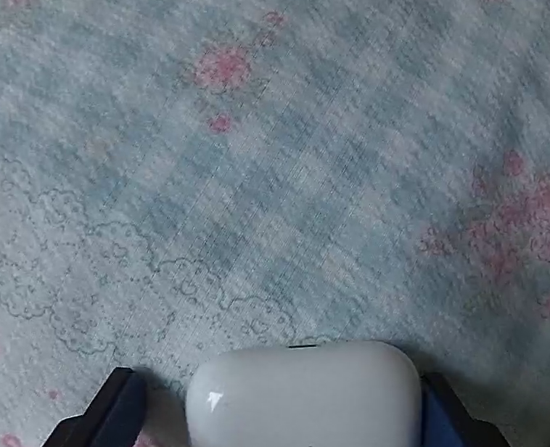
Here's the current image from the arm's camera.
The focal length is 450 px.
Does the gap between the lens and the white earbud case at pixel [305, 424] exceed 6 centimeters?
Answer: Yes
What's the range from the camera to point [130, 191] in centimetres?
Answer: Around 10.5 centimeters
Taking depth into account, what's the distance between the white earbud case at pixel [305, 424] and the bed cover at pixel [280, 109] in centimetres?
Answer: Around 7.4 centimeters
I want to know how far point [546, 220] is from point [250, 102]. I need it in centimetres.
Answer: Around 8.4 centimeters
